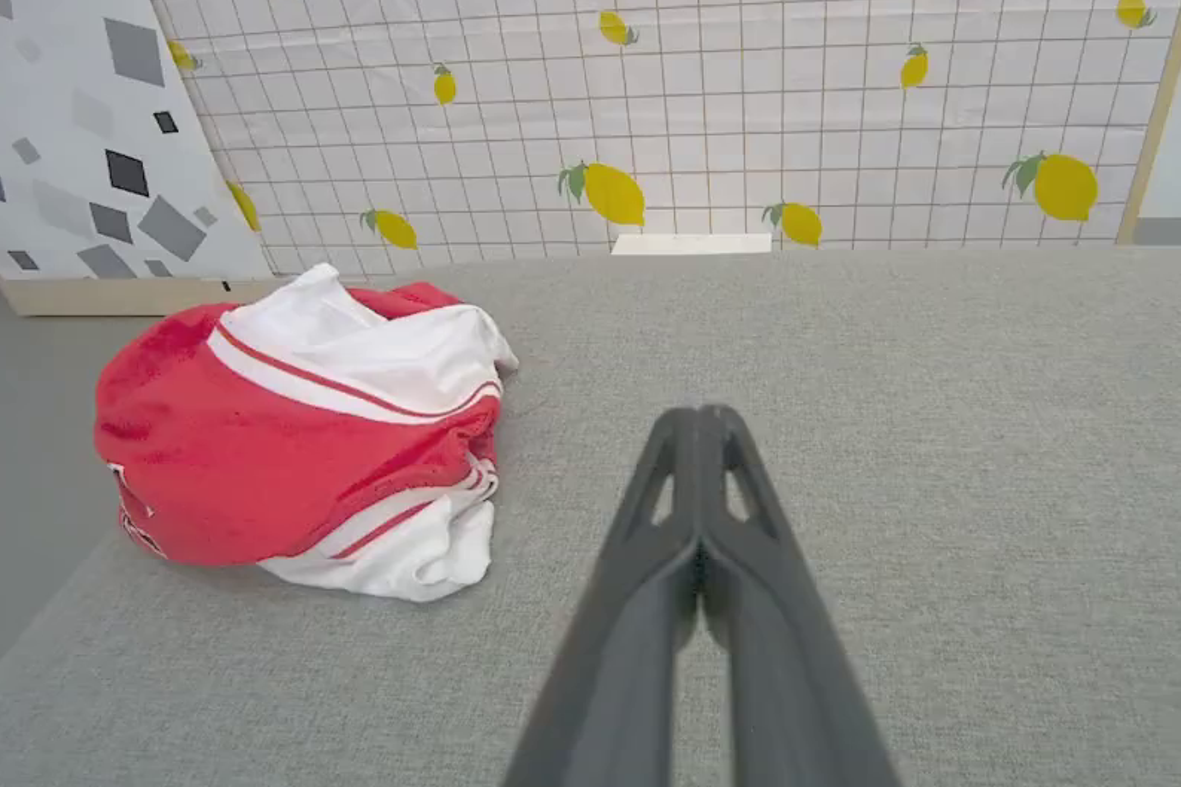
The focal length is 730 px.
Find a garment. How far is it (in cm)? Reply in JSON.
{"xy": [298, 409], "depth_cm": 30.0}
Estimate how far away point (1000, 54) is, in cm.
83.2
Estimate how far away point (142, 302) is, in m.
1.201
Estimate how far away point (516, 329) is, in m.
0.425
